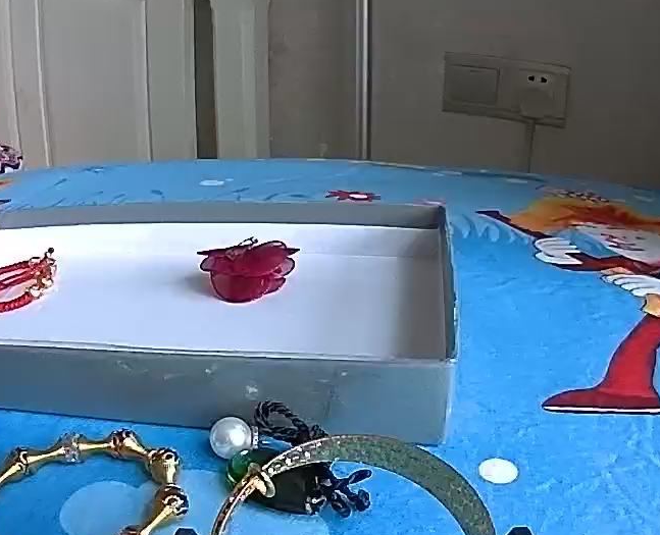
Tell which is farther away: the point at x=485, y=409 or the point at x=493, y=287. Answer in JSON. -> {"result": "point at x=493, y=287"}
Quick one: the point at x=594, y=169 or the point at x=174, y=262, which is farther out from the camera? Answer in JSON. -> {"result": "point at x=594, y=169"}
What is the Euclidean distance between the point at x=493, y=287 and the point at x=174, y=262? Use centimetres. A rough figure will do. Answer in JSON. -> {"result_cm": 17}
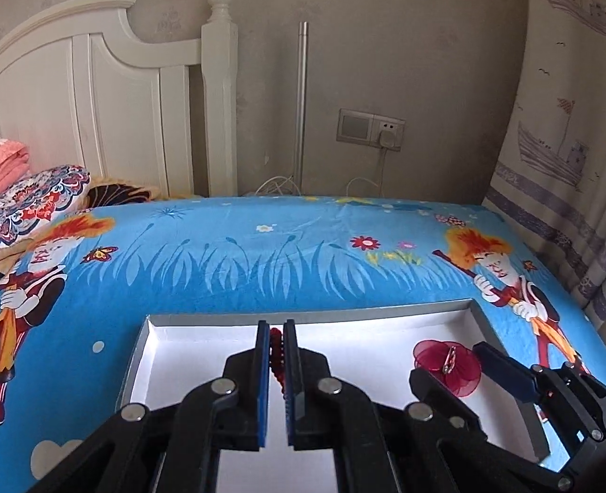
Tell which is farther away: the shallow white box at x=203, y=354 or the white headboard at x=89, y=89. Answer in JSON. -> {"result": "white headboard"}
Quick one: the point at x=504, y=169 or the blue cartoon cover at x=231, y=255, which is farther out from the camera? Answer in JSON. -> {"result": "point at x=504, y=169"}
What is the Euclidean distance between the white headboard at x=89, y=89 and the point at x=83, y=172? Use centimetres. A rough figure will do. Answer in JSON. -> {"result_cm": 28}
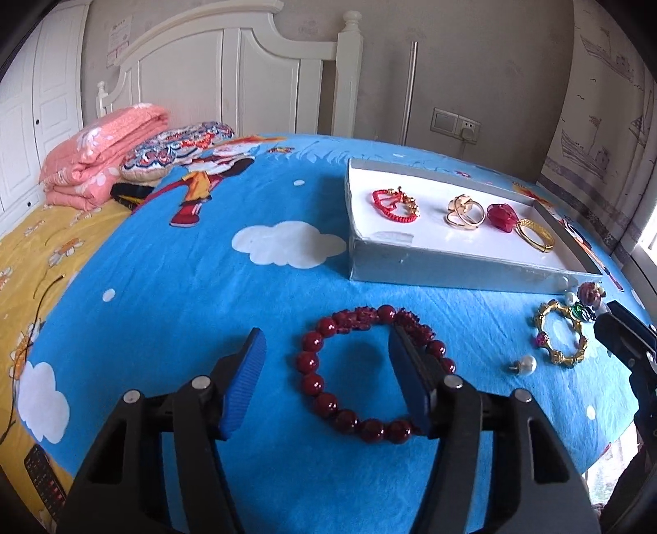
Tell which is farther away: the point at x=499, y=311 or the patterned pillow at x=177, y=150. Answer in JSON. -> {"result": "patterned pillow at x=177, y=150"}
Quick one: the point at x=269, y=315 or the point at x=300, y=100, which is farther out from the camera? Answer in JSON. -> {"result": "point at x=300, y=100"}
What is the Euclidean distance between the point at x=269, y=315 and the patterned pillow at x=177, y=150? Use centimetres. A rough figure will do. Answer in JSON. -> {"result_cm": 59}
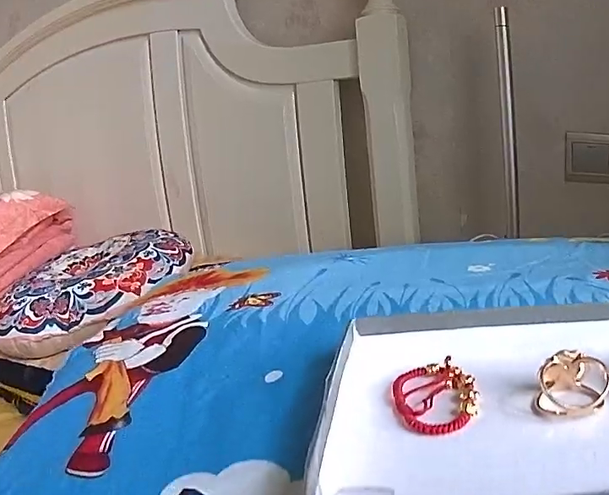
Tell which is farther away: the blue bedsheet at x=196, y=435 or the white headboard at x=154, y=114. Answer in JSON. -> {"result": "white headboard"}
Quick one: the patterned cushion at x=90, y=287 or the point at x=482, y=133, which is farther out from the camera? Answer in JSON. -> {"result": "point at x=482, y=133"}
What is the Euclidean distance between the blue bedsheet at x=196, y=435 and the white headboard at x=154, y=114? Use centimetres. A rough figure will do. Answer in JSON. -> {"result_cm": 89}
